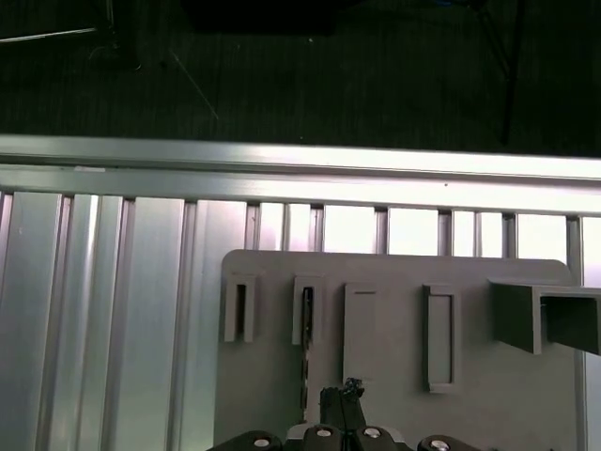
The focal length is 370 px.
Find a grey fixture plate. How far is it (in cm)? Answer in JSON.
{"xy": [406, 324], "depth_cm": 21.7}
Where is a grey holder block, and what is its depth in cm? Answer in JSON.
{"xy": [570, 307], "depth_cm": 19.8}
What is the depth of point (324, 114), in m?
1.054
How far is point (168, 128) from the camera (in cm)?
105.3
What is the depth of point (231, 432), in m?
0.214
